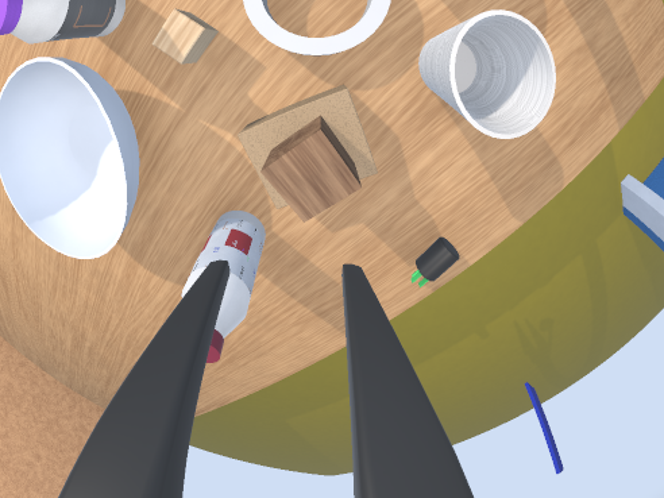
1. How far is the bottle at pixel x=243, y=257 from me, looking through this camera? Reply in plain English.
I'd estimate 22.2 centimeters.
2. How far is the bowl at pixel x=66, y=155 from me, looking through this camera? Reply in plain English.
I'd estimate 20.3 centimeters.
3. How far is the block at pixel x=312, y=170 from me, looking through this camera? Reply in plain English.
I'd estimate 16.1 centimeters.
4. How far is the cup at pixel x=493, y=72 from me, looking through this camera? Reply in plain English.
I'd estimate 16.7 centimeters.
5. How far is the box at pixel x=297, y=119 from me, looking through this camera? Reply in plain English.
I'd estimate 18.2 centimeters.
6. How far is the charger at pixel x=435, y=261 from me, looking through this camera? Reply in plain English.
I'd estimate 27.6 centimeters.
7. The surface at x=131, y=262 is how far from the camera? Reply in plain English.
Close to 30.0 centimeters.
